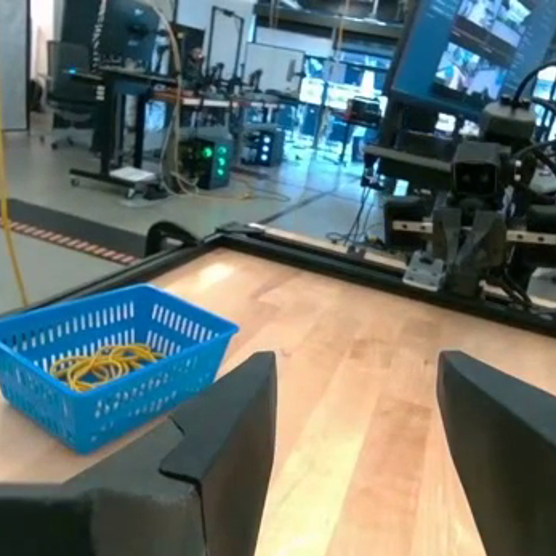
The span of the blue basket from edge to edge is 6 inches.
